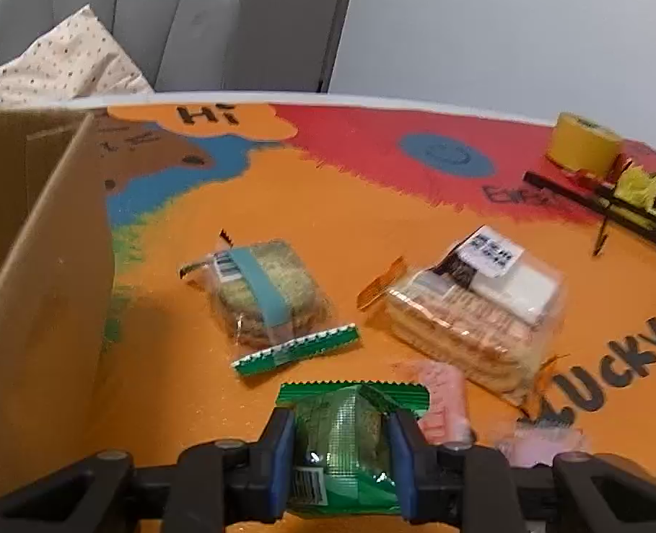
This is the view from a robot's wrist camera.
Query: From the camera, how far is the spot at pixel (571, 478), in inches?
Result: 3.3 inches.
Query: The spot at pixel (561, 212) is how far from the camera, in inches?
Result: 17.4 inches.
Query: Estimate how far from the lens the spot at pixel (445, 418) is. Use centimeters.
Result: 20.5 centimeters.
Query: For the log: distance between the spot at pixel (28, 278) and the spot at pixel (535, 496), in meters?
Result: 0.125 meters.
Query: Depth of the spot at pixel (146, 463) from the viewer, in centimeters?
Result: 18.4 centimeters.
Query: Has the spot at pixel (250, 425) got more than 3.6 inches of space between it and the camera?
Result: Yep.
